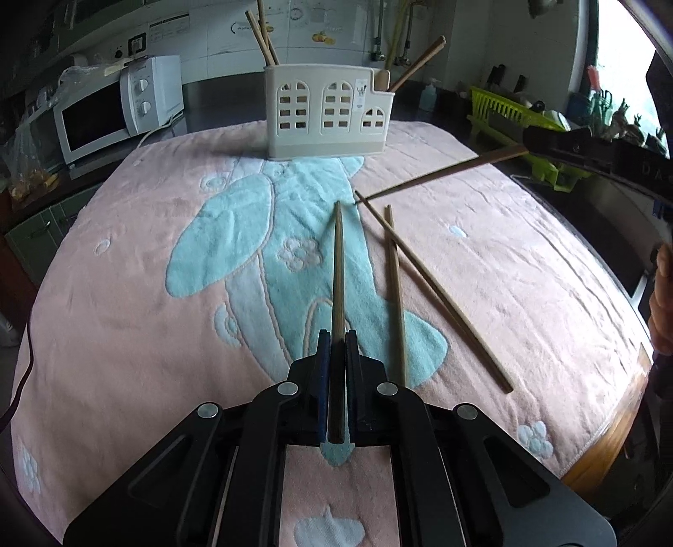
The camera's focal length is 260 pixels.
The towel seen at x=526, y=261 closer than 11 cm to the lens?
[1] No [2] Yes
[1]
The point at x=289, y=153 closer than 80 cm to the lens?
[1] No [2] Yes
[2]
The point at x=335, y=258 closer than 50 cm to the lens?
[1] Yes [2] No
[1]
